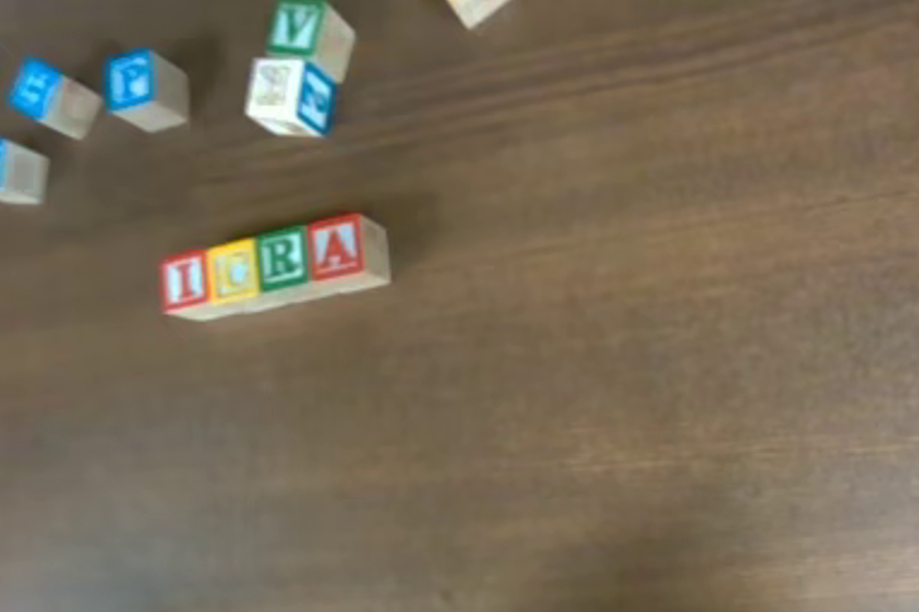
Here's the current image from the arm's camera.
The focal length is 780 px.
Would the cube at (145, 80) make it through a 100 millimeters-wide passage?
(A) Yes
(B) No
A
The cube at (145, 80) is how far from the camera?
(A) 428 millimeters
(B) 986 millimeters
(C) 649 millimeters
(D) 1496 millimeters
A
